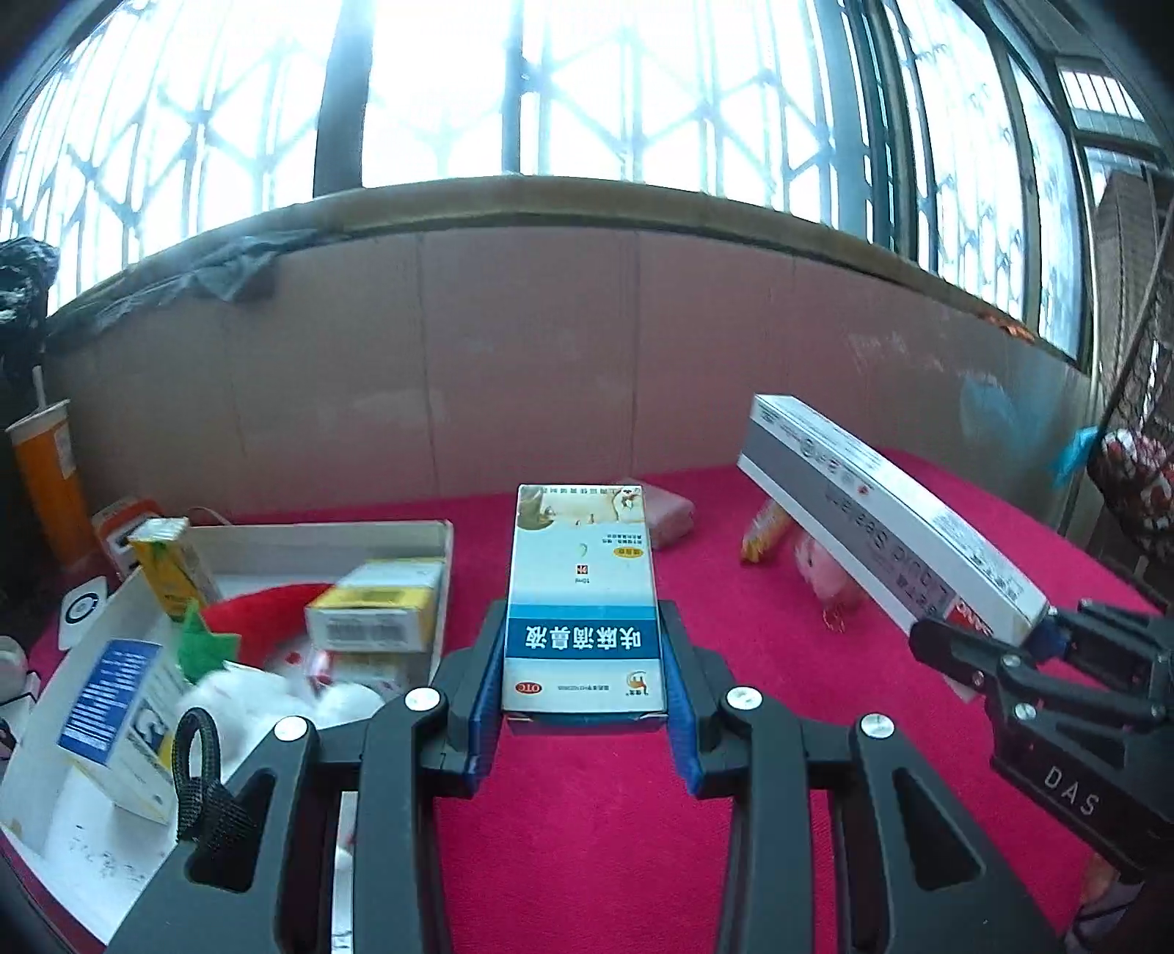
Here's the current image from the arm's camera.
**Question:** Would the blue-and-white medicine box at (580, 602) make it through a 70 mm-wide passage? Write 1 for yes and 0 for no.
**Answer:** 1

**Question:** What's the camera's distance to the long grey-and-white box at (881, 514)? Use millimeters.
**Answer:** Approximately 146 mm.

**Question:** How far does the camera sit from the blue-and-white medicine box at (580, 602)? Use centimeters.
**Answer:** Its depth is about 10.3 cm.

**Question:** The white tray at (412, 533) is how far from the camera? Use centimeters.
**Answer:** 28.6 cm, roughly.

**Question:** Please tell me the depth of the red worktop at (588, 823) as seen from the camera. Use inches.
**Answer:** I'd estimate 5.7 in.

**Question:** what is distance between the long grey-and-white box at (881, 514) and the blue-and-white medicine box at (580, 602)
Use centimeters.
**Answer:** That's roughly 12.4 cm.

